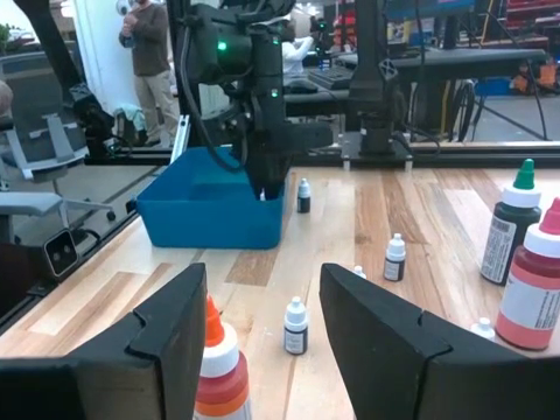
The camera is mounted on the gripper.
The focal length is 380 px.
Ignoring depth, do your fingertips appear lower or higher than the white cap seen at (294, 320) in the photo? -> The fingertips are higher in the photo.
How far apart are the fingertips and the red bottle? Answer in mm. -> The red bottle sits 264 millimeters from the gripper's fingertips.
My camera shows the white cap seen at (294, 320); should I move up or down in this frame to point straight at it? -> In image space, the end effector points at the white cap seen at (294, 320) after moving down.
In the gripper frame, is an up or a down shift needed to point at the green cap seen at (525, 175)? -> In the gripper's own frame, the vertical direction toward the green cap seen at (525, 175) is down.
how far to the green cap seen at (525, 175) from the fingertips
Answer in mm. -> Right now, the green cap seen at (525, 175) is 341 millimeters from the gripper tips.
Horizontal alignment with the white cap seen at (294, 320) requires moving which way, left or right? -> To reach the white cap seen at (294, 320), the hand has to go right.
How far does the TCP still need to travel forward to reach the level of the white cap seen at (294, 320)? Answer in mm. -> Looking down the gripper's axis, the fingertips are behind the white cap seen at (294, 320) by 155 millimeters.
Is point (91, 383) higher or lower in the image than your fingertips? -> Point (91, 383) is lower in the image.
